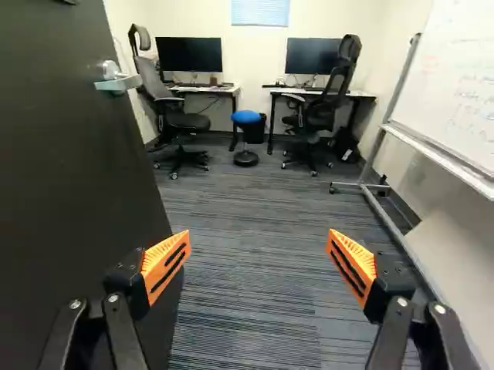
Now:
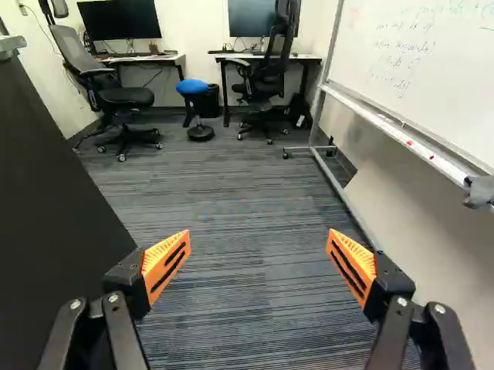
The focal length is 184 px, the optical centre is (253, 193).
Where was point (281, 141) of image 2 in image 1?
[326, 174]
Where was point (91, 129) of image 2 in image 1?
[149, 146]
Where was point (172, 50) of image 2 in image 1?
[229, 83]
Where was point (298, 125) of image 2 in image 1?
[343, 158]
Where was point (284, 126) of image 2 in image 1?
[329, 159]
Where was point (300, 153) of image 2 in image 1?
[348, 190]
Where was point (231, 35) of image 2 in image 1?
[286, 71]
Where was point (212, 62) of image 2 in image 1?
[264, 95]
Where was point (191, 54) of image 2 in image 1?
[246, 87]
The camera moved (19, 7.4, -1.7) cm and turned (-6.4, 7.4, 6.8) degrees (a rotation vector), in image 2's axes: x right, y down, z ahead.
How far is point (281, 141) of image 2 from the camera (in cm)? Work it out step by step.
Same point in image 1: (326, 174)
Lens distortion: small
Corrected for the turn = (326, 174) rotated by (6.4, -7.4, -6.8) degrees = (297, 147)
Disparity in x = 297 − 281 = 16 px
Pixels from centre = 297 − 253 = 44 px
Depth = (focal length × move right − pixels from centre × move ahead) ÷ disparity = (184 × 19 − 44 × (-1.7)) ÷ 16 = (3496 − (-74.8)) ÷ 16 = 3570.8 ÷ 16 = 223.2 cm
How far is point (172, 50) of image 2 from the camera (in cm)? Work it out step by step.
Same point in image 1: (229, 83)
Lens distortion: small
Corrected for the turn = (229, 83) rotated by (6.4, -7.4, -6.8) degrees = (186, 54)
Disparity in x = 186 − 172 = 14 px
Pixels from centre = 186 − 253 = -67 px
Depth = (focal length × move right − pixels from centre × move ahead) ÷ disparity = (184 × 19 − (-67) × (-1.7)) ÷ 14 = (3496 − 113.9) ÷ 14 = 3382.1 ÷ 14 = 241.6 cm
